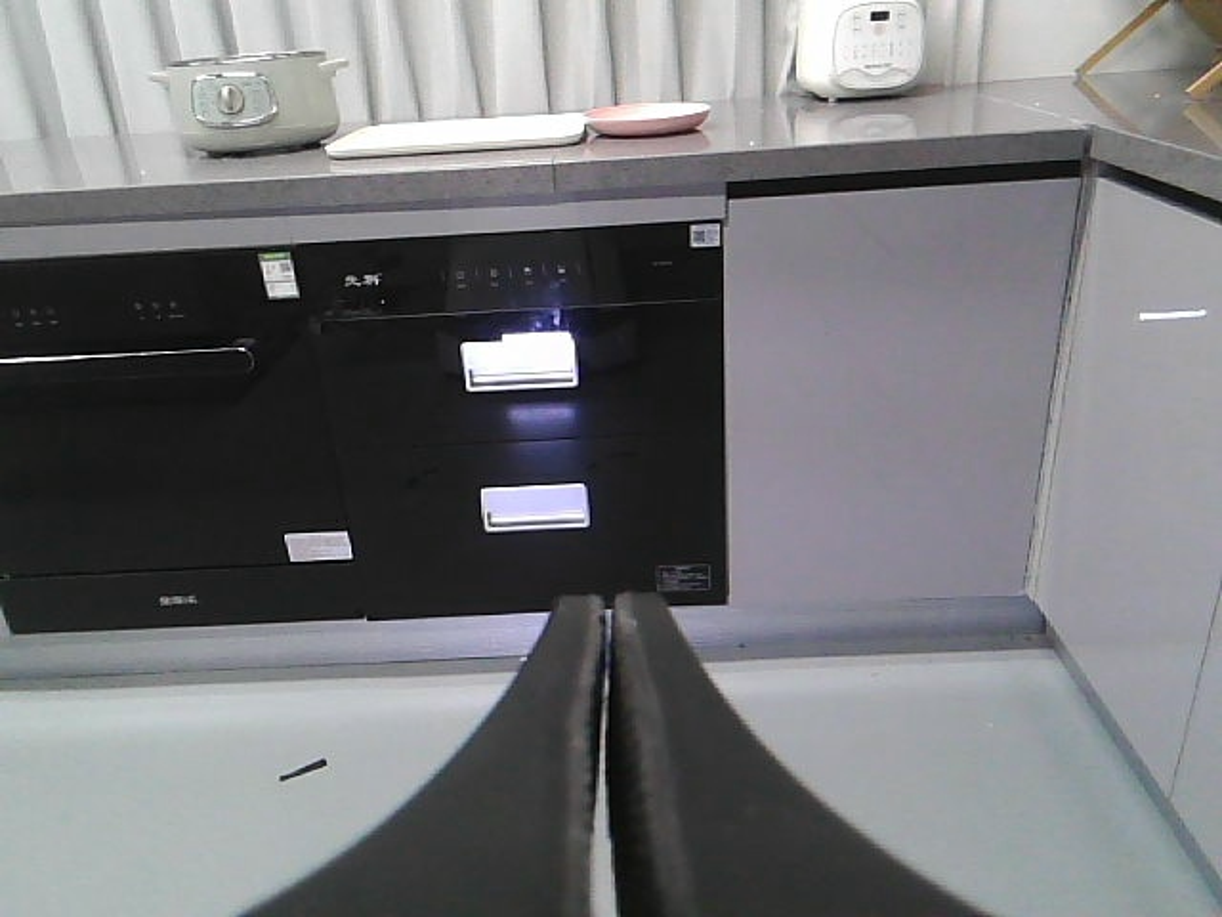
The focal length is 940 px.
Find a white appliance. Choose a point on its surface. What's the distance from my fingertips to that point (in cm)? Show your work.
Where the fingertips would meet: pixel (608, 666), depth ≈ 12.0 cm
White appliance: pixel (860, 48), depth ≈ 154.8 cm
Forward = object depth - fingertip depth = 154.8 - 12.0 = 142.8 cm
Right of the fingertips ≈ 41.2 cm
Down from the fingertips ≈ -65.4 cm
Distance = √(forward² + right² + down²) = √(142.8² + 41.2² + (-65.4)²) = 162.4 cm
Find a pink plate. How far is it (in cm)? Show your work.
Location: (642, 119)
Opposite edges: (587, 120), (705, 120)
Span in pixels = 705 - 587 = 118 px
True span ≈ 17.5 cm
Depth = focal length · true span / span in pixels = 940 · 17.5 / 118 = 139.4 cm
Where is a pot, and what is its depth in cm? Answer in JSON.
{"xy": [239, 104], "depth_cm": 138.2}
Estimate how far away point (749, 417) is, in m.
1.383
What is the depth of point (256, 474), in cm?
144.0
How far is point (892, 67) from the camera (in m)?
1.560
